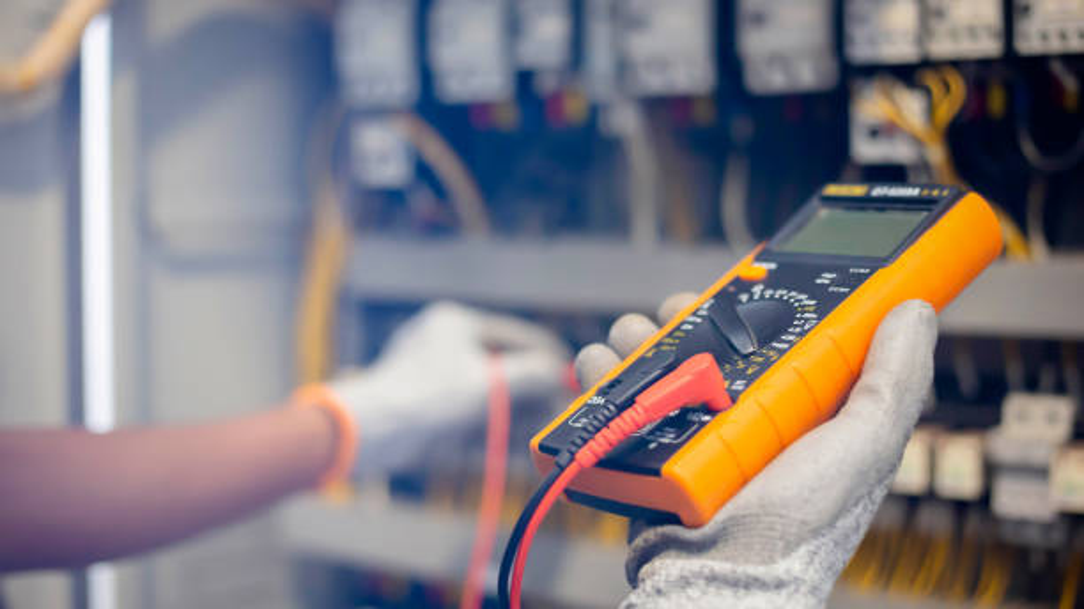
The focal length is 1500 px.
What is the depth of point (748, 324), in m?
0.590
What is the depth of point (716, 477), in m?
0.539
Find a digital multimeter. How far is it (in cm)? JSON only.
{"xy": [776, 344], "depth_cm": 57.9}
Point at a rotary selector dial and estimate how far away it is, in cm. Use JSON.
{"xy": [767, 330], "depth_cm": 58.6}
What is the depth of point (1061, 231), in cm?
84.1
